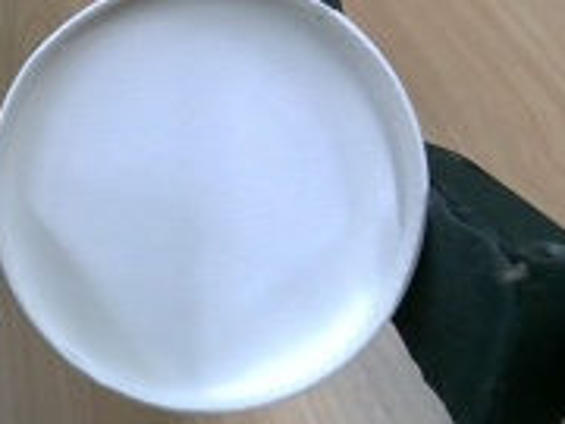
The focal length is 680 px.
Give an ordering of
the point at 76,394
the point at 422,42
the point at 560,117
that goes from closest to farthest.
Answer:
the point at 76,394 < the point at 560,117 < the point at 422,42

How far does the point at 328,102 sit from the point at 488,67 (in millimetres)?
248

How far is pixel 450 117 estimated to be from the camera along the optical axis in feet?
0.977

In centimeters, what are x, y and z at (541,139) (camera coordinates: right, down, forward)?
(9.8, -2.9, 29.1)

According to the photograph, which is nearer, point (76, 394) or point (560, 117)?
point (76, 394)

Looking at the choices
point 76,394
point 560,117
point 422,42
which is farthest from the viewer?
point 422,42

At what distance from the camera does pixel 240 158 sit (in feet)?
0.279

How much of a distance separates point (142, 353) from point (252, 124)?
0.031 metres

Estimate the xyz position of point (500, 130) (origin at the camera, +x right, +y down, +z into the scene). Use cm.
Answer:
(8.4, -3.3, 29.4)

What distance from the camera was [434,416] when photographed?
226 millimetres

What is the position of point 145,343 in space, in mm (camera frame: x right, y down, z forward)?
(-17, 16, 85)

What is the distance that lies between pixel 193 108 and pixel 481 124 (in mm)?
231

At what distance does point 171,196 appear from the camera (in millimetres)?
84

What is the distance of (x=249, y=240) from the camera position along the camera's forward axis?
8.6 cm

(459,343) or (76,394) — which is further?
(76,394)

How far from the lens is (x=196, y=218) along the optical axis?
0.278ft

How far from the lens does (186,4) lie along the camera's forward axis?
0.264 feet

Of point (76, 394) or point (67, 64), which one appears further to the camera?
point (76, 394)

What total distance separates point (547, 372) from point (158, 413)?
0.541 ft

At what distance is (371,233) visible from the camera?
0.089 metres

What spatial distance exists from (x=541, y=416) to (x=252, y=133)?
44 mm

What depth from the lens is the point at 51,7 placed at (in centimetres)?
34.6
